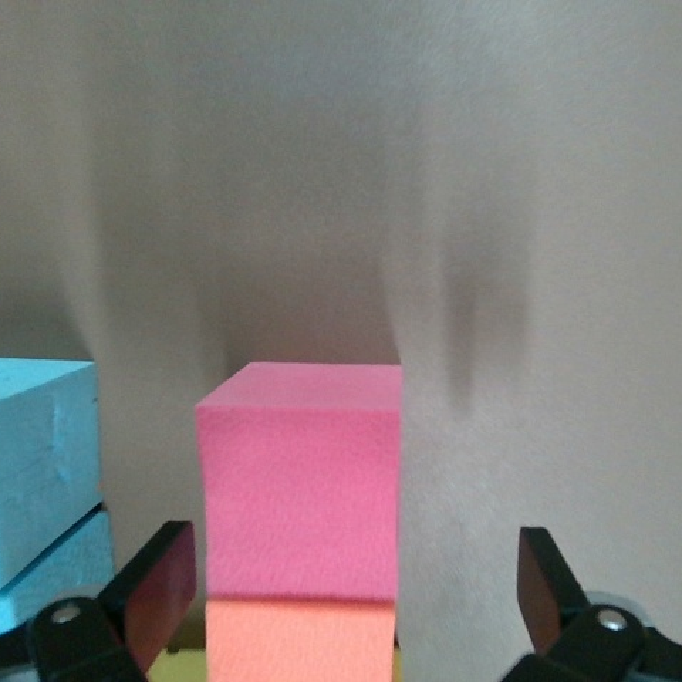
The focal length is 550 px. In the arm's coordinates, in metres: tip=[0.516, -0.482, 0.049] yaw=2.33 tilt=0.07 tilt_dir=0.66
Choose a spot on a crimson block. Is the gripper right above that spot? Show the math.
Crimson block: pixel (300, 478)
Spot straight below the gripper: (357, 555)
Gap right in the picture ≈ -0.014 m
Gap up in the picture ≈ 0.029 m
Picture right, in the arm's axes = (cos(yaw), sin(yaw)) = (cos(2.33), sin(2.33)) = (-0.688, 0.725)
Picture up, in the arm's axes = (-sin(yaw), cos(yaw)) = (-0.725, -0.688)
Move = gap right * picture right + gap up * picture up = -0.014 * (-0.688, 0.725) + 0.029 * (-0.725, -0.688) = (-0.011, -0.030) m
Target = tip + move = (0.516, -0.482) + (-0.011, -0.030) = (0.505, -0.512) m
Distance to move = sqrt((-0.011)^2 + (-0.030)^2) = 0.032 m
Lined up (within 0.02 m)? 0.032 >= 0.02, so no
